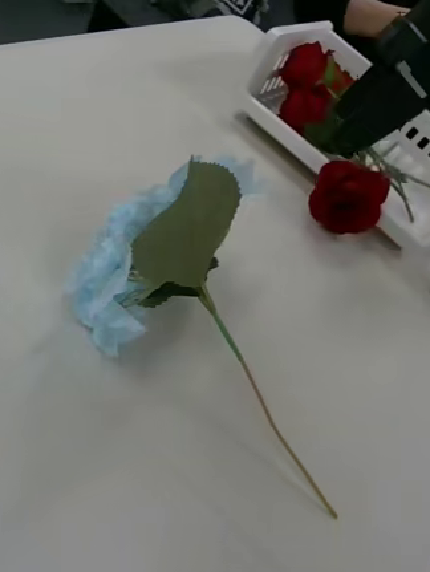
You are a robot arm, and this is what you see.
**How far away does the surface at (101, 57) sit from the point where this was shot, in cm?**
That's 64.9 centimetres.

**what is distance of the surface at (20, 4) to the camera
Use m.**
Roughly 2.154 metres.

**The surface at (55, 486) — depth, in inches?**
Roughly 12.1 inches.

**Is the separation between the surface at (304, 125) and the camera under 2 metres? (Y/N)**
Y

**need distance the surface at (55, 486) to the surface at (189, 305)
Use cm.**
About 19.3 centimetres.

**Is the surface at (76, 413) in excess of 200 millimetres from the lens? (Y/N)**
Y

